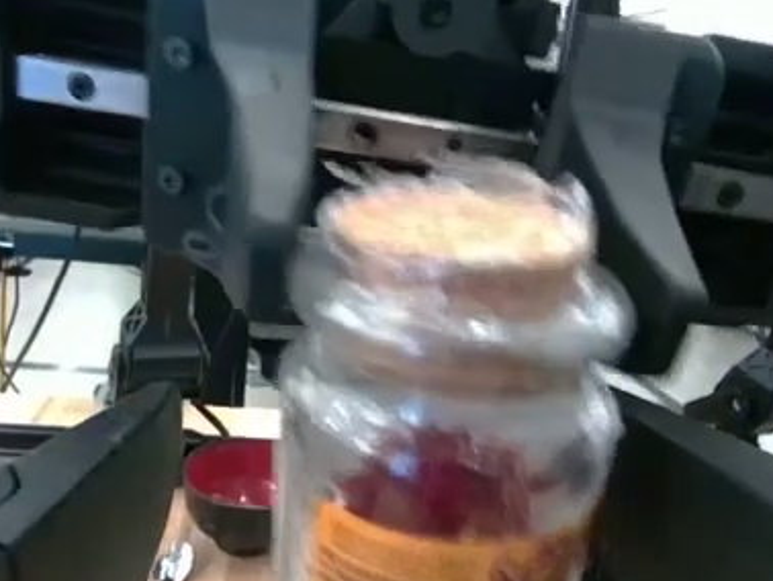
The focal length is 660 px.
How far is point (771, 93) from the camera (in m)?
0.14
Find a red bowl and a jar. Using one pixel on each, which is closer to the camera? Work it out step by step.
Red bowl: pixel (232, 465), depth ≈ 60.6 cm
Jar: pixel (448, 438), depth ≈ 6.8 cm
Depths: 6.8 < 60.6
Closer: jar
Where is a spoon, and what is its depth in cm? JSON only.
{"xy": [172, 567], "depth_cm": 52.2}
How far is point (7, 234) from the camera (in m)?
1.09
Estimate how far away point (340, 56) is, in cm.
13.9
